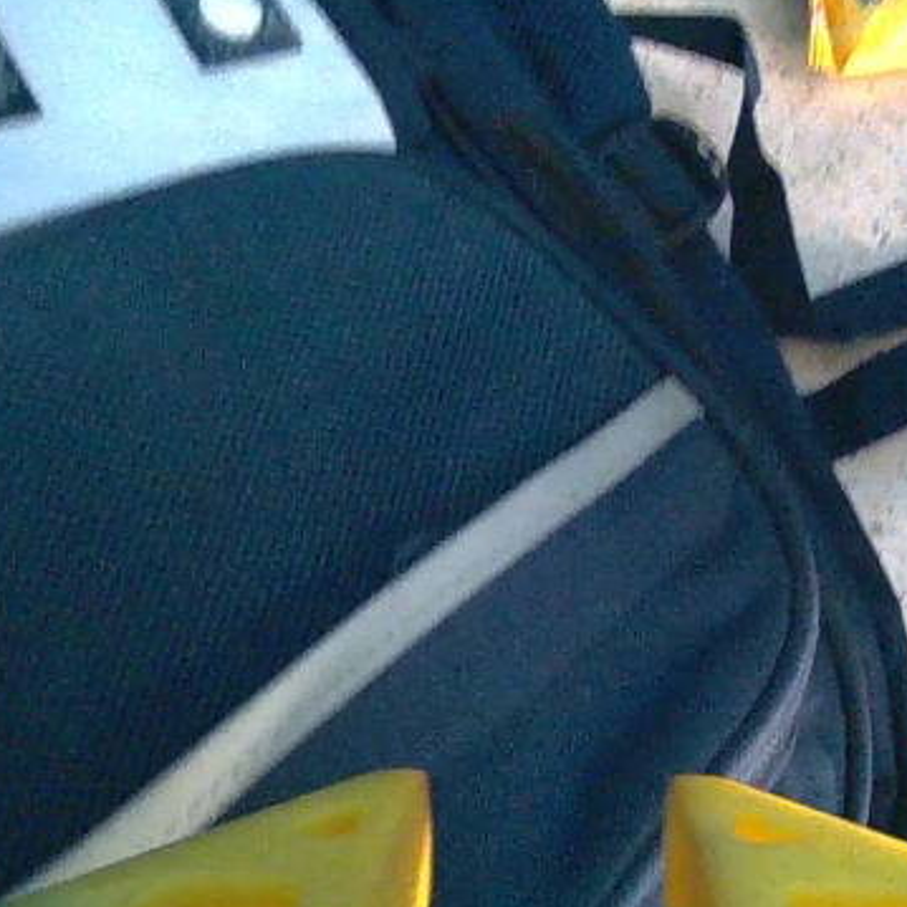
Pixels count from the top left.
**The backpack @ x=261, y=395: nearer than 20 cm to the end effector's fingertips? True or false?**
True.

